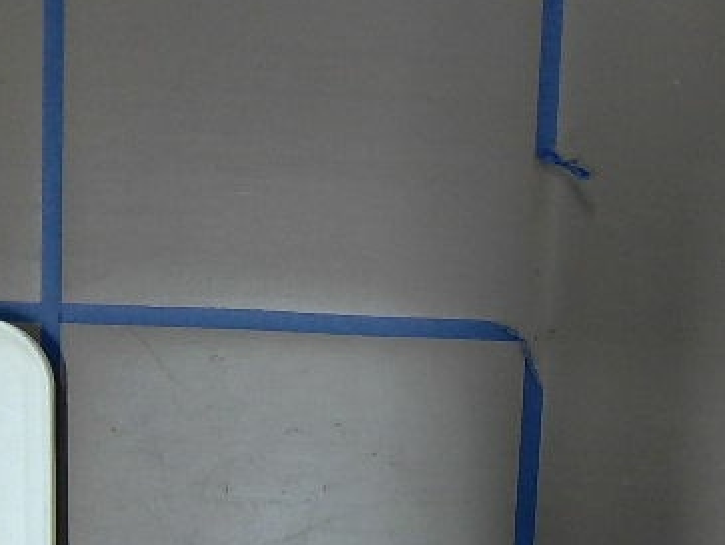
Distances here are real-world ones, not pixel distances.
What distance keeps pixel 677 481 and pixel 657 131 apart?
0.573 feet

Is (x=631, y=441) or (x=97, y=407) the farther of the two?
(x=97, y=407)

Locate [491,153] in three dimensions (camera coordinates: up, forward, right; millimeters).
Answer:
(58, 454, 63)

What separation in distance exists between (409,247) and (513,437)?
108mm

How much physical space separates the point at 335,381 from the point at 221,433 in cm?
6.3

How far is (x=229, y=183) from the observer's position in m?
0.469

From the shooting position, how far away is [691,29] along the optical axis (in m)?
0.442

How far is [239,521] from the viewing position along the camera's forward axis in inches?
18.61

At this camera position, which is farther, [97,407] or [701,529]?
[97,407]

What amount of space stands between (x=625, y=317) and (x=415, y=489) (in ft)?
0.447

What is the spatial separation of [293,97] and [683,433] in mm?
255

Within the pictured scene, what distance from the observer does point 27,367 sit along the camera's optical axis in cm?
47.8

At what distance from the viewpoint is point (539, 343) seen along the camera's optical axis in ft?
1.489

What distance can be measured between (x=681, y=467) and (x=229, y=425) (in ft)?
0.749

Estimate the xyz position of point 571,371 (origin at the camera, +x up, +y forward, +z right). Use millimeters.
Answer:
(-49, 452, 104)

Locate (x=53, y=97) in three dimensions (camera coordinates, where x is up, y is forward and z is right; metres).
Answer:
(0.085, 0.477, -0.149)

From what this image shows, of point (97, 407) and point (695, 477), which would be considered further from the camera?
point (97, 407)

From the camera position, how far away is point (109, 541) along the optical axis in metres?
0.480

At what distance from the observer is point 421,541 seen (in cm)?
46.3

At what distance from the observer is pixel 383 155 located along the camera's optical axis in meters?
0.460

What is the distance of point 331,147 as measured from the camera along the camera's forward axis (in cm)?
46.3
